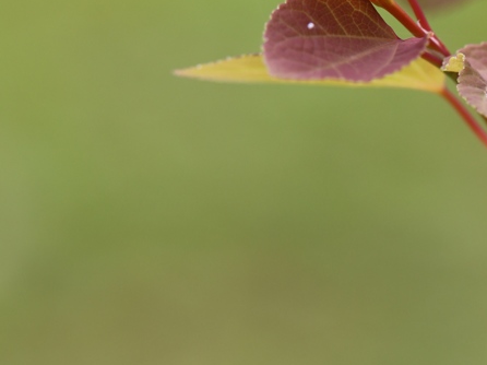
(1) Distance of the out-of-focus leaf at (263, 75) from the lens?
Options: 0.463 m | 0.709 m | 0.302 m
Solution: 0.302 m
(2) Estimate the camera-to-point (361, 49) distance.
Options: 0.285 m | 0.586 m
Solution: 0.285 m
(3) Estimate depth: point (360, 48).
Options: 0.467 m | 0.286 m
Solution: 0.286 m
